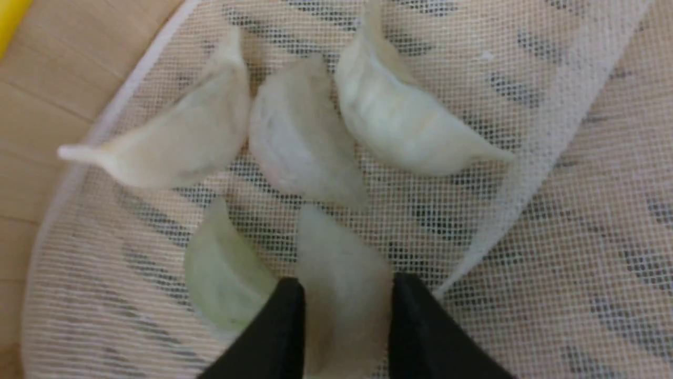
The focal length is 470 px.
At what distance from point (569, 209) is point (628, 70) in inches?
1.54

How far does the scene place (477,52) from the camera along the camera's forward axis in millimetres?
131

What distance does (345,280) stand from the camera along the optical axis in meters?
0.114

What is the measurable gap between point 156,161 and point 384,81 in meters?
0.058

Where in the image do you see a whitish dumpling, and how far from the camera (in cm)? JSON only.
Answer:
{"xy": [342, 257], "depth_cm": 11.7}

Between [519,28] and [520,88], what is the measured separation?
0.057 feet

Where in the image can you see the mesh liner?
(525, 263)

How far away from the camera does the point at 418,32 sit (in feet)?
0.445

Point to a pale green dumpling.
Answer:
[221, 274]

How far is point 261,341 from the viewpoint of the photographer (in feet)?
0.279

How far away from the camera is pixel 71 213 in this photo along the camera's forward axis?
14.8 centimetres

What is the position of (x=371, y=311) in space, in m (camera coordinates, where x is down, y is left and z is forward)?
(0.028, -0.008, 0.114)

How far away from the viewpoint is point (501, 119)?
12.6cm

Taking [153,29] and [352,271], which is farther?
[153,29]

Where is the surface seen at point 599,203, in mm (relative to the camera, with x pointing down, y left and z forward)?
(2, -64, 117)

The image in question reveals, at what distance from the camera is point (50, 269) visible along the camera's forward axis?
14.4 cm

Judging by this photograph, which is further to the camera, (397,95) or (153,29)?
(153,29)

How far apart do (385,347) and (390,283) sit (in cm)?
1.5

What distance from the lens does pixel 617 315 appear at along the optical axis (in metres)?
0.112
